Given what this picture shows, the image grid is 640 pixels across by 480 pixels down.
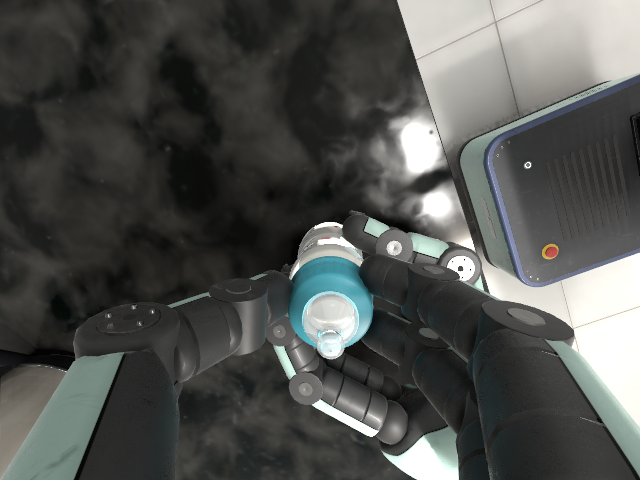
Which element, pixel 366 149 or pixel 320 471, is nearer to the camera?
pixel 366 149

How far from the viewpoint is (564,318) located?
1186 mm

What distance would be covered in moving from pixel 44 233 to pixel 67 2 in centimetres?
18.0

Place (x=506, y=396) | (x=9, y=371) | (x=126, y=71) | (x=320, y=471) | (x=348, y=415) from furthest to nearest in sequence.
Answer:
1. (x=320, y=471)
2. (x=9, y=371)
3. (x=126, y=71)
4. (x=348, y=415)
5. (x=506, y=396)

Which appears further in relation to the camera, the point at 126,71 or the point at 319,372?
the point at 126,71

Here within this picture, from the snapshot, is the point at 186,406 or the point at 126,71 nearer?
the point at 126,71

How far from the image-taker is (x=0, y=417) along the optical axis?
0.683ft

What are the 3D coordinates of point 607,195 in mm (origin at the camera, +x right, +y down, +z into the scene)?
(806, -125, 809)

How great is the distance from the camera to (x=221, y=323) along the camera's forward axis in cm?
10.4

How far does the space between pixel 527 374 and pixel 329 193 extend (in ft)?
0.623

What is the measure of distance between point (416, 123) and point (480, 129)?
3.232 feet

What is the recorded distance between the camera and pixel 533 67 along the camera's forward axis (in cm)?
96.7

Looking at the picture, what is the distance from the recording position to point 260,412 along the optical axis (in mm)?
290

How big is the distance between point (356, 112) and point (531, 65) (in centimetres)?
112.0

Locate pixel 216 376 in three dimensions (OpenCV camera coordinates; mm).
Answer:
(-101, 133, 281)

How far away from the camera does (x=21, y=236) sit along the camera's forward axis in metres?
0.251

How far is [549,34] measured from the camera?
3.091 ft

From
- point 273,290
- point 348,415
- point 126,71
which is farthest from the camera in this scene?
point 126,71

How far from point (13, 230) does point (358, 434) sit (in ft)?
1.216

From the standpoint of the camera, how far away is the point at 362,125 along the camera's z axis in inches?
8.73

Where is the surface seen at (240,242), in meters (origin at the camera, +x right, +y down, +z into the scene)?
(-0.068, 0.002, 0.247)

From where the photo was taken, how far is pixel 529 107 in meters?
0.997

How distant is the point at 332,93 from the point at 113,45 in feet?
0.542
